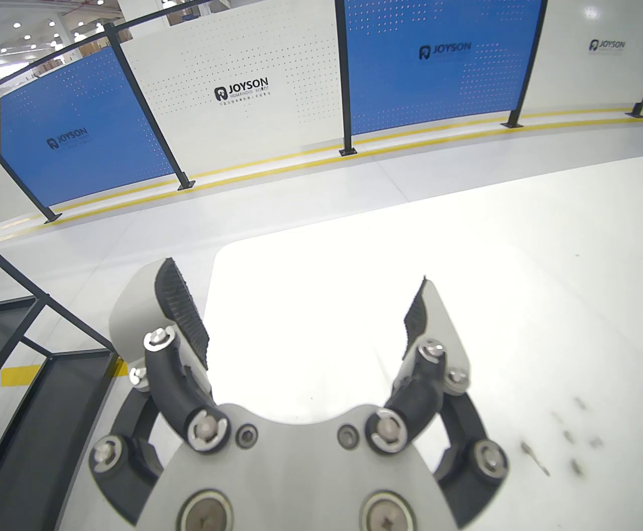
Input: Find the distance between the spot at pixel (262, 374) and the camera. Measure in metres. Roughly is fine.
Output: The camera is 0.2 m from the spot at pixel (262, 374).
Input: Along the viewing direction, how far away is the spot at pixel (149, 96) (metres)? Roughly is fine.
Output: 1.6 m or so.
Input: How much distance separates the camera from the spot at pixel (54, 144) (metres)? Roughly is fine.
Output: I'd say 1.7 m.
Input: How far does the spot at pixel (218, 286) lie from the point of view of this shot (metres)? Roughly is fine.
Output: Roughly 0.3 m from the viewpoint.
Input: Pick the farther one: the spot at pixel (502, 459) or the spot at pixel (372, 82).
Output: I'd go with the spot at pixel (372, 82).
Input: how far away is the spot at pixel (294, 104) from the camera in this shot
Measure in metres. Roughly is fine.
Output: Estimated at 1.8 m.
